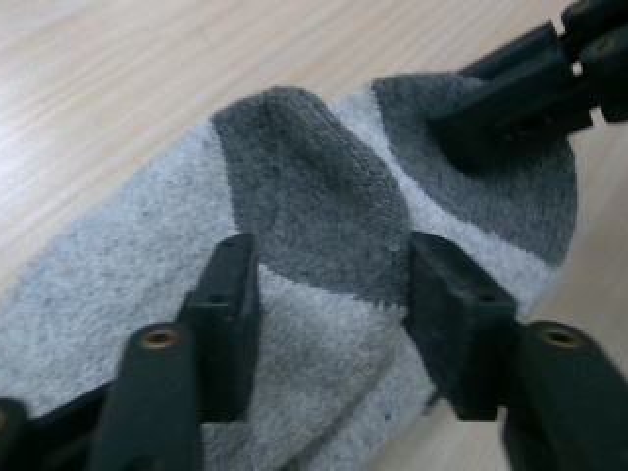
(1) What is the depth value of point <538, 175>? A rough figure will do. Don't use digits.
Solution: Thirteen centimetres.
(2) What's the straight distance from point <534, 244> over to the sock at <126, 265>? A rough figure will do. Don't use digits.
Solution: Twelve centimetres.
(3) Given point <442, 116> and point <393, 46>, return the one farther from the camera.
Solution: Point <393, 46>.
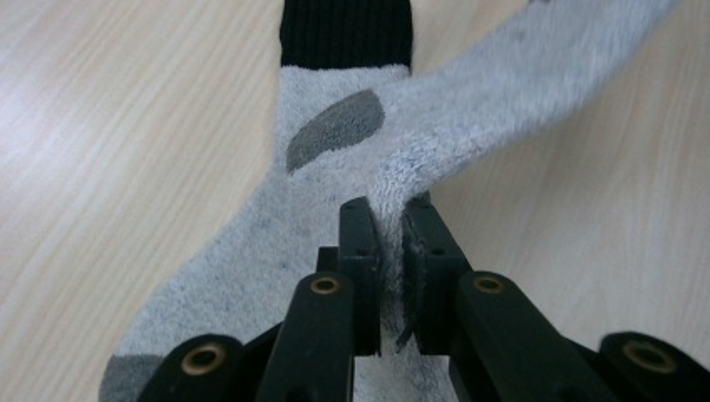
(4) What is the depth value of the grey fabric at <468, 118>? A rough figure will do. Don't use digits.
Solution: Nine centimetres.
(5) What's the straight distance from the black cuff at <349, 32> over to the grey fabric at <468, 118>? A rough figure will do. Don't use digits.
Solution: Eighteen centimetres.
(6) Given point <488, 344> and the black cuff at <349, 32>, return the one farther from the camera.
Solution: The black cuff at <349, 32>.
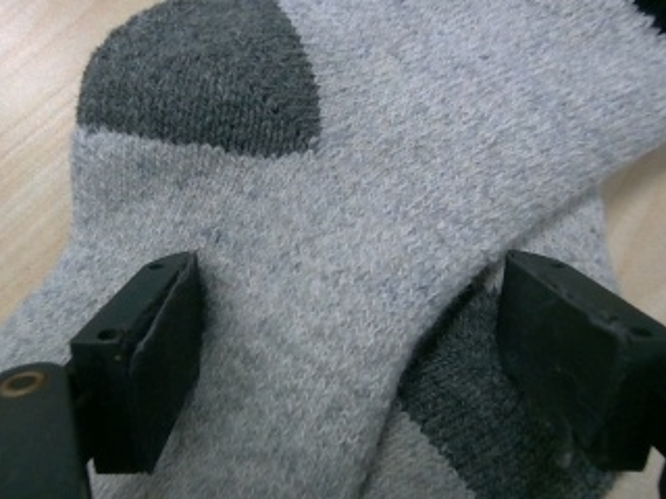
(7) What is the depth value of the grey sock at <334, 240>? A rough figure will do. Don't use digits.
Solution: Nine centimetres.
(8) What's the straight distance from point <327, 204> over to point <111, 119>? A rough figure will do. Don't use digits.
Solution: Five centimetres.
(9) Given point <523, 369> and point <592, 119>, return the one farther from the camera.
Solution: Point <592, 119>.
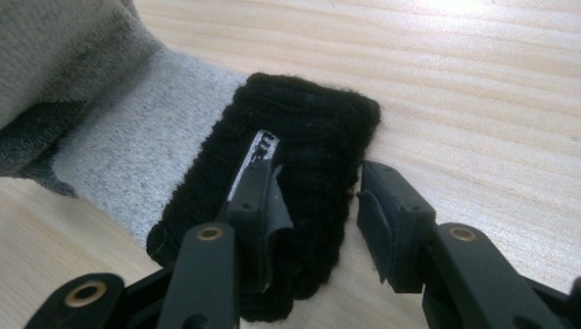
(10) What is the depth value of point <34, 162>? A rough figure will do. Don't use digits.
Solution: Sixteen centimetres.
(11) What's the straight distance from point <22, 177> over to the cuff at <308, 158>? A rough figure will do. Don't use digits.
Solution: Seventeen centimetres.
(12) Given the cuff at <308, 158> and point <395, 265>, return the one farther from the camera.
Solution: The cuff at <308, 158>.
